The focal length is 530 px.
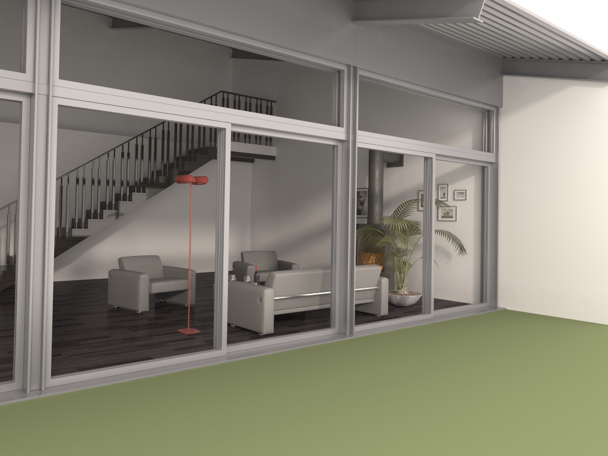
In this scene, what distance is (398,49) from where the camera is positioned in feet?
21.3

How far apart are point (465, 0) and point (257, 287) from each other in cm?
364

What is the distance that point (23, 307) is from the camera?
3.93 meters

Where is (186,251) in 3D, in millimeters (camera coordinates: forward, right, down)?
(12115, -2700, 1009)

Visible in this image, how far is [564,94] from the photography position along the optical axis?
736cm

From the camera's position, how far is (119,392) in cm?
394

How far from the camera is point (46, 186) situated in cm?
394

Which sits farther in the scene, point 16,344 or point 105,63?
point 105,63

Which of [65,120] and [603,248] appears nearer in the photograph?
[603,248]

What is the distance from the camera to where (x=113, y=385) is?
4.11 m

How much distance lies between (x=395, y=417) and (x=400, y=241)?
6173mm

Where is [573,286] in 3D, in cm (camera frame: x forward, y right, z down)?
(721, 370, 108)

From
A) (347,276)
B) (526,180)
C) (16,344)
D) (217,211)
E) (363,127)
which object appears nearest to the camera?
(16,344)

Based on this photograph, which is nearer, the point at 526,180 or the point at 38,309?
the point at 38,309

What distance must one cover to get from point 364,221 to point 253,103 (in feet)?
15.9

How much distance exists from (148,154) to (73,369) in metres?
7.62

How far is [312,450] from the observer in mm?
3016

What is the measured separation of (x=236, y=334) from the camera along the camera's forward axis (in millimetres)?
5934

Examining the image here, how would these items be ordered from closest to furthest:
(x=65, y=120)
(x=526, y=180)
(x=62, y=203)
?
1. (x=526, y=180)
2. (x=62, y=203)
3. (x=65, y=120)

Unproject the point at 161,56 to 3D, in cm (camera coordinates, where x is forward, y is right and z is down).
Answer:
(1280, -346, -369)

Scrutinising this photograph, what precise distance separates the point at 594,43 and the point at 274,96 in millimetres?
7201

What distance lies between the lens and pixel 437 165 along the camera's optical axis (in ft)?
29.4

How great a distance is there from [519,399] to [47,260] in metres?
3.67
